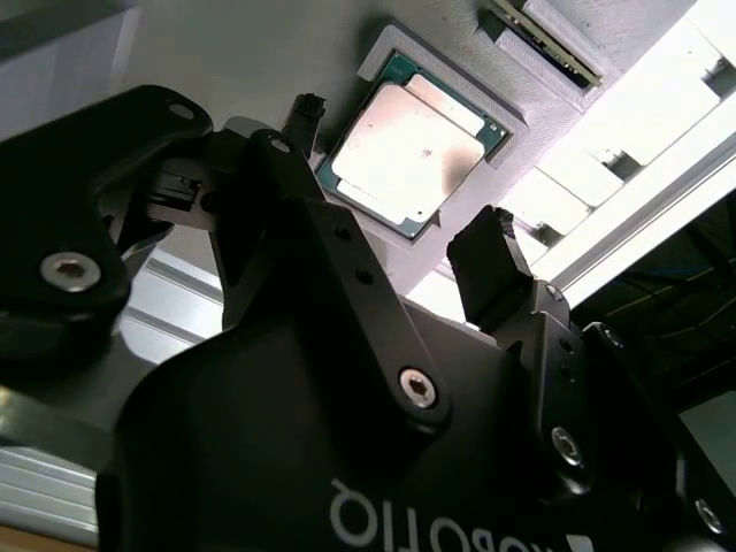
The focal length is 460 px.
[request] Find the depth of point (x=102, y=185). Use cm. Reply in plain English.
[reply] It's 7.5 cm away.
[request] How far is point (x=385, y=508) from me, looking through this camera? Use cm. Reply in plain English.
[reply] Roughly 6.1 cm from the viewpoint.
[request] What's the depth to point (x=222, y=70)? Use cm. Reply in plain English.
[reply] Around 15.5 cm.
